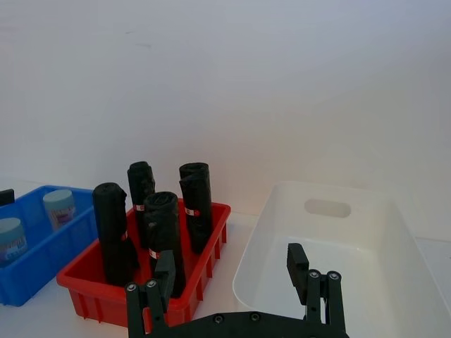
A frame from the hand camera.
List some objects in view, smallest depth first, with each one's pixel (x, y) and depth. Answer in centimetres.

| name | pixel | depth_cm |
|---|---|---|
| black garbage bag roll | [161, 215] | 32.7 |
| red plastic basket | [91, 296] | 33.2 |
| white plastic bin | [389, 289] | 38.1 |
| black garbage bag roll | [119, 255] | 38.9 |
| blue plastic basket | [48, 251] | 42.1 |
| black garbage bag roll | [194, 183] | 42.5 |
| black garbage bag roll | [141, 183] | 44.6 |
| jar with blue lid | [59, 205] | 50.8 |

